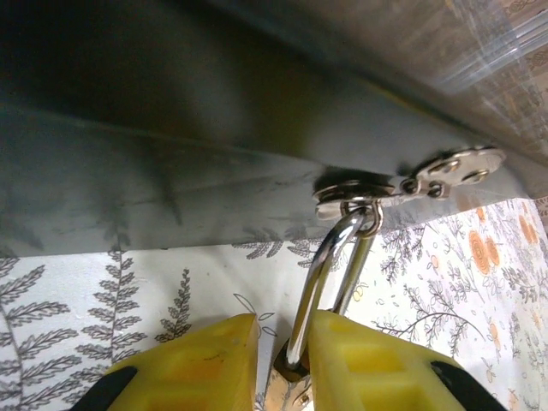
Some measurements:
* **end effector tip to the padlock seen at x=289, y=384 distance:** 19 mm
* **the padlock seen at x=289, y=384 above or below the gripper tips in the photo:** below
